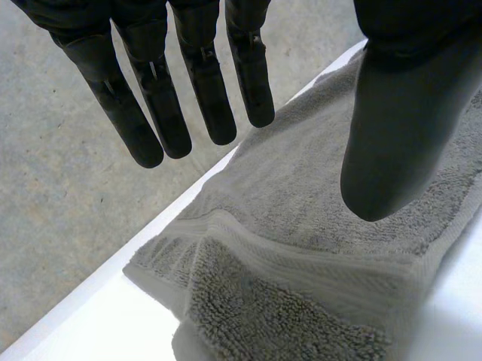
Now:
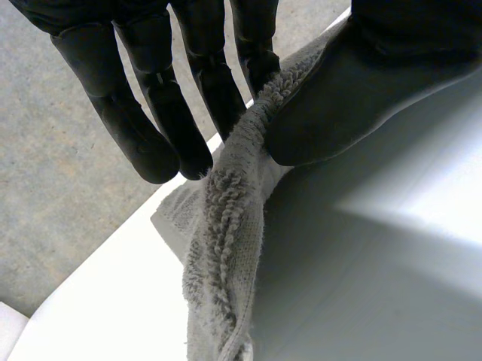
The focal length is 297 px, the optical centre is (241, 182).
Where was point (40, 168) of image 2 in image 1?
[4, 216]
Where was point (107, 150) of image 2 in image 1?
[80, 199]
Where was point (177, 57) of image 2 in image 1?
hidden
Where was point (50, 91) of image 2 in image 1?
[27, 139]
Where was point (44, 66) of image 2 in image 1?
[25, 115]
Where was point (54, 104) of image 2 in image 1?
[30, 151]
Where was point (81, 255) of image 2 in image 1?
[37, 312]
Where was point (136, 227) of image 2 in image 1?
[104, 280]
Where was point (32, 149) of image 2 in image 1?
[0, 195]
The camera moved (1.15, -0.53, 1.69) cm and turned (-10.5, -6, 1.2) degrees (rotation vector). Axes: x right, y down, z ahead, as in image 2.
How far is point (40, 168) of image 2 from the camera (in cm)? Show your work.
In image 1: (4, 216)
Lens distortion: small
Corrected for the turn = (4, 216) rotated by (10.5, 6, -1.2) degrees = (52, 165)
Disparity in x = 52 − 40 = 12 px
Pixels from centre = 52 − 241 = -189 px
Depth = (focal length × move right − pixels from centre × move ahead) ÷ disparity = (297 × 1.15 − (-189) × 1.69) ÷ 12 = (341.55 − (-319.41)) ÷ 12 = 660.96 ÷ 12 = 55.1 cm
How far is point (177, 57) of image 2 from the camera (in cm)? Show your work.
In image 1: hidden, so can't triangulate
Estimated depth ≈ 61.5 cm
